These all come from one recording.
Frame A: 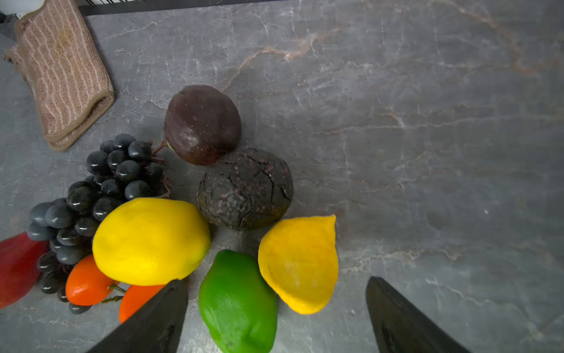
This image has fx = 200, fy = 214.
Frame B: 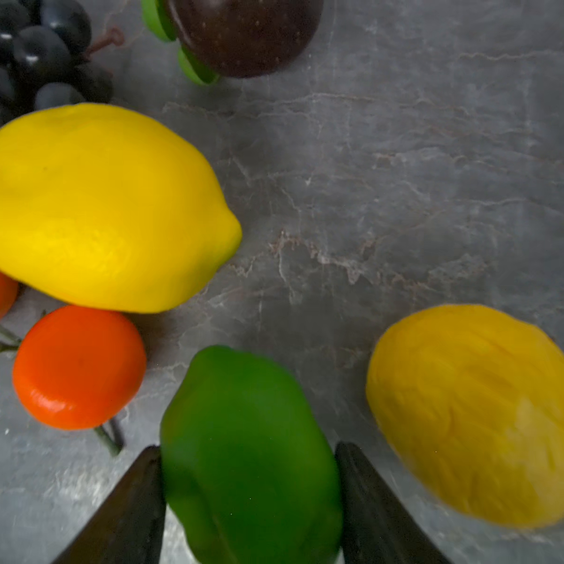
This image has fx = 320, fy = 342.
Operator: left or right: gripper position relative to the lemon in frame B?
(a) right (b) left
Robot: (a)
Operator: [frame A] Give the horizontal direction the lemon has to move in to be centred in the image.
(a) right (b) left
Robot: (a)
